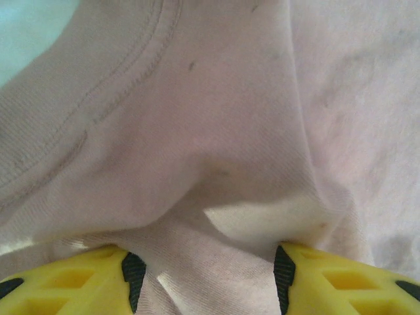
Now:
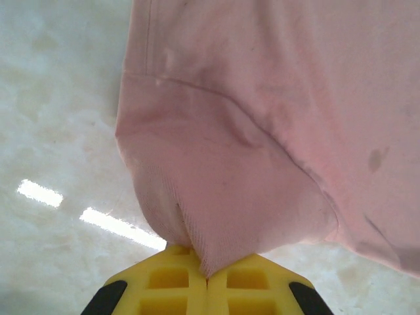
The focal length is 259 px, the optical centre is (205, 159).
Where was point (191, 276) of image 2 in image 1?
on the gripper
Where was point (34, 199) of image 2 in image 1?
out of view
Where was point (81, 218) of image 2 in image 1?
out of view
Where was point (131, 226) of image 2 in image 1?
out of view
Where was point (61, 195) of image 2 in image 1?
out of view
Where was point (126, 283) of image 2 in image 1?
on the gripper
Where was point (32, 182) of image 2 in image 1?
out of view
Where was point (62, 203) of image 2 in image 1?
out of view
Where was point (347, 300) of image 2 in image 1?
out of view
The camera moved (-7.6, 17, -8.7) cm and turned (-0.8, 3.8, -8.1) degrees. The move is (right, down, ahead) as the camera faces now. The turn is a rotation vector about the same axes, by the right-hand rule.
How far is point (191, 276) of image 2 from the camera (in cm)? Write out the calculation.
Same point in image 1: it moves with the camera, so can't triangulate
Depth by eye ≈ 6.8 cm
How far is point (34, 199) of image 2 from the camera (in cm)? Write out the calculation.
Same point in image 1: out of view, so can't triangulate
Depth by eye ≈ 17.2 cm
